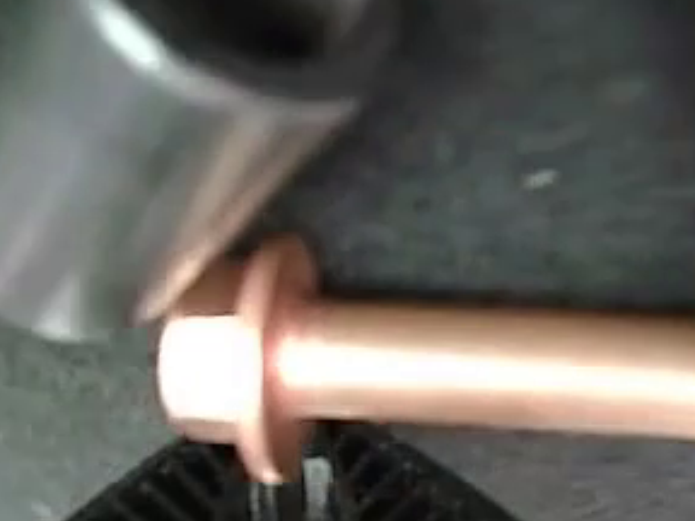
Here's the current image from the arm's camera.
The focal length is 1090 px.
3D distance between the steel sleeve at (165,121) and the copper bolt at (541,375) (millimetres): 49
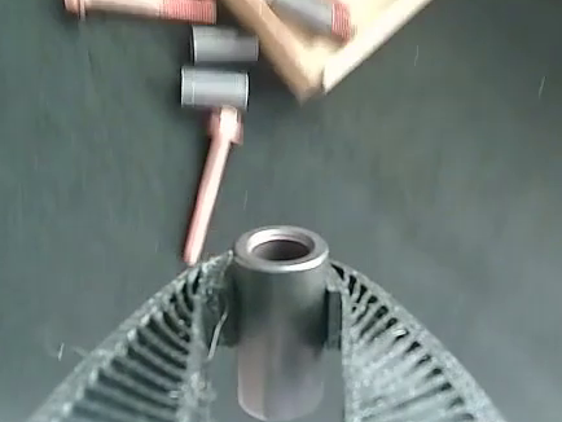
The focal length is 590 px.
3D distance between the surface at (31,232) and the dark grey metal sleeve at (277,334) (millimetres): 223
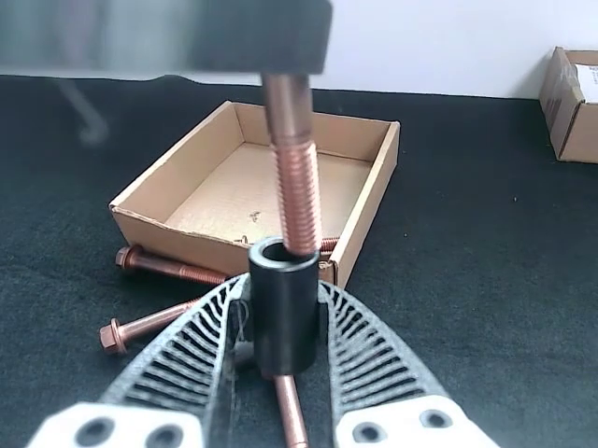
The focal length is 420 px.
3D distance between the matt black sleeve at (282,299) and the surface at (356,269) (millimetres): 189
